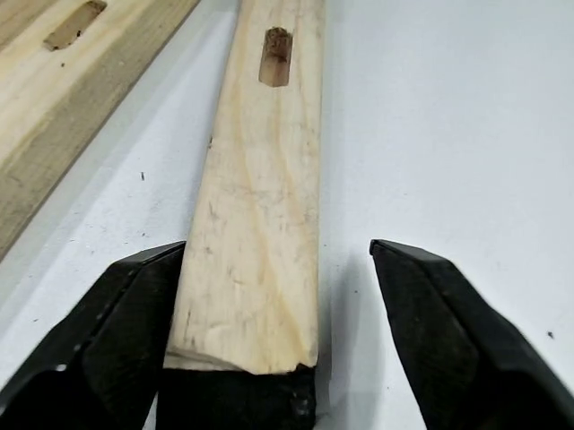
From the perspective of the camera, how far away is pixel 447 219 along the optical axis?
11.7 cm

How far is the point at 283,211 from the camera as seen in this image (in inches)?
3.40

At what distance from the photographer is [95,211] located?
10.9 cm

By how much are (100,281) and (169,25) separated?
146 mm

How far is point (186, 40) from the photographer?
14.8 centimetres

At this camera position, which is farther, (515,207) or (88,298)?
(515,207)

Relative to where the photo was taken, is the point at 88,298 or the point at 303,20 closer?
the point at 88,298

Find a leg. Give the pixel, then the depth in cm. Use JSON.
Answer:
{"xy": [260, 179], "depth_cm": 9.0}

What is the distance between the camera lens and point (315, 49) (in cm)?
11.6

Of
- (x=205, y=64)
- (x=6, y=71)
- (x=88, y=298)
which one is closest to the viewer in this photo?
(x=88, y=298)

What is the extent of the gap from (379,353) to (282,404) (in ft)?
0.146

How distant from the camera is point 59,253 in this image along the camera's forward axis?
0.336 feet

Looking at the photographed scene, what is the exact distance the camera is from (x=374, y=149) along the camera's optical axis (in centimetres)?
12.8

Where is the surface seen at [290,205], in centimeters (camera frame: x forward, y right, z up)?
(8.7, 0.2, 0.9)

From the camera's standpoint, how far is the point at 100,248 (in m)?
0.104

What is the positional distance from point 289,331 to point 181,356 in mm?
28

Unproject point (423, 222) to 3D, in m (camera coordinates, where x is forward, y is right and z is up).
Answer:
(0.116, 0.059, 0.004)

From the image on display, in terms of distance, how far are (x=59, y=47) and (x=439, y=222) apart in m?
0.179
